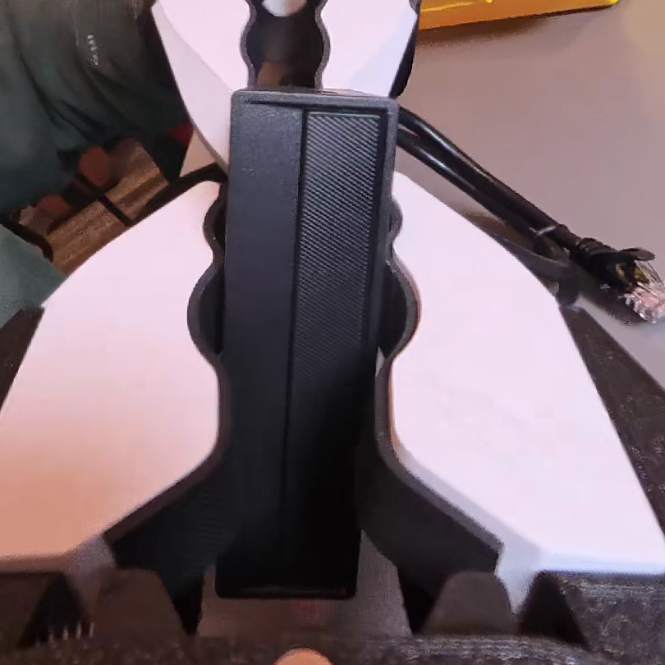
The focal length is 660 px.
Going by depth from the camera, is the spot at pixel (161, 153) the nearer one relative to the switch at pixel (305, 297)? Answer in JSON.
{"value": false}
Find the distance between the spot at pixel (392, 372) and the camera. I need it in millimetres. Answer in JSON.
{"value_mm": 85}
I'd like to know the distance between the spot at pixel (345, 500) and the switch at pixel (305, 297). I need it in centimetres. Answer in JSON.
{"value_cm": 3.4}
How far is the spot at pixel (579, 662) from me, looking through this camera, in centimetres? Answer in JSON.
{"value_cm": 5.7}
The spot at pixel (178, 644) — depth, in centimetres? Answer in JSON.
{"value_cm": 5.7}
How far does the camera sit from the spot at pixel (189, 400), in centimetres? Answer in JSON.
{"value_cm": 8.0}
